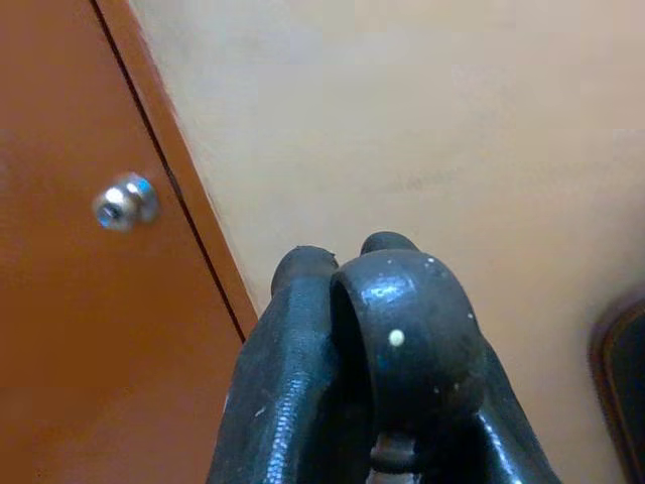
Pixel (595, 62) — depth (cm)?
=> 41.0 centimeters.
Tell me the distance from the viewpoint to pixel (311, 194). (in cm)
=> 49.0 centimeters.
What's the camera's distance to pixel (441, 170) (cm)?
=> 46.7 centimeters.
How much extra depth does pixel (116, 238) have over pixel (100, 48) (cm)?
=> 9.1 centimeters.
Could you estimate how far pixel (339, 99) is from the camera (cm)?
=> 43.8 centimeters.
